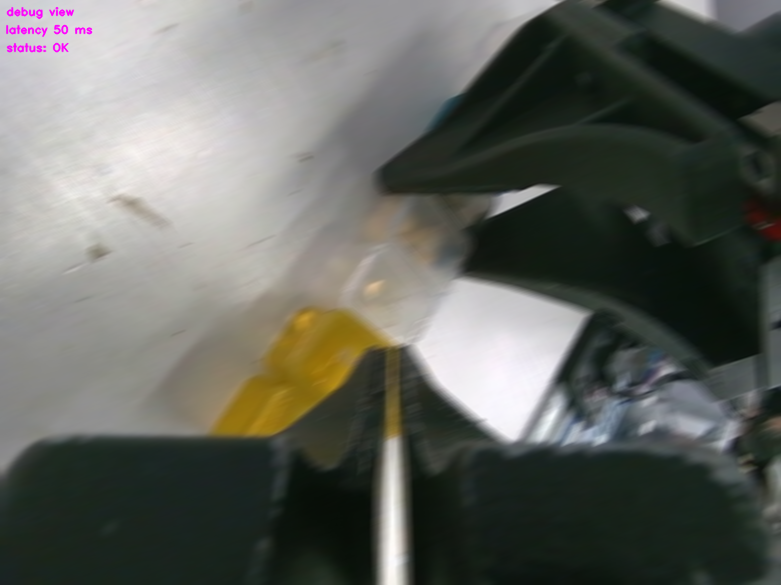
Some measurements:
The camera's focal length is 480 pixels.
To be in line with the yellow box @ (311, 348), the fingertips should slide 1in to the left.
